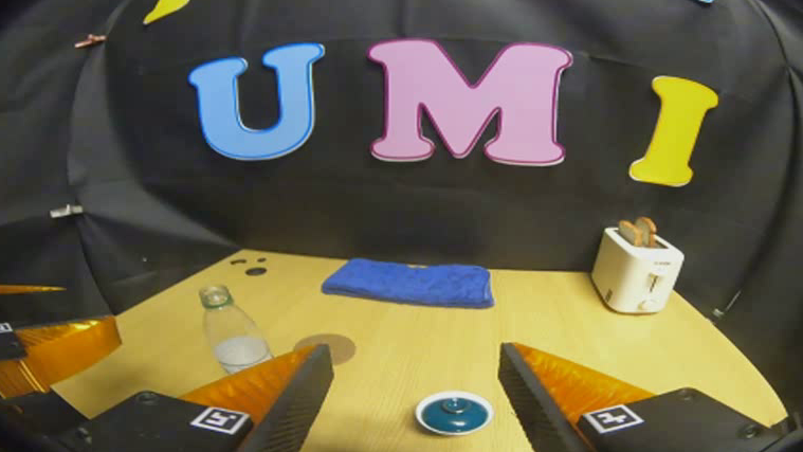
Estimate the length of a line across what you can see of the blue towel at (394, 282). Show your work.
Real size ≈ 34.3 cm
Edges: (330, 278), (490, 288)
Size in the image = √((490 − 330)² + (288 − 278)²) = 160 px
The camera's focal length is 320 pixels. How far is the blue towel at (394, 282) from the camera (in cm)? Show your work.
Depth = focal length × real size / size in the image = 320 × 34.3 / 160 = 68.6 cm
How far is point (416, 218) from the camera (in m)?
0.67
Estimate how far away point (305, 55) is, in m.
0.47
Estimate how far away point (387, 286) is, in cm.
66.0
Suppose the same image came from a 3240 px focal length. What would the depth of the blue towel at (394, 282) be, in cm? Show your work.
Depth = focal length × real size / size in the image = 3240 × 34.3 / 160 = 694.6 cm
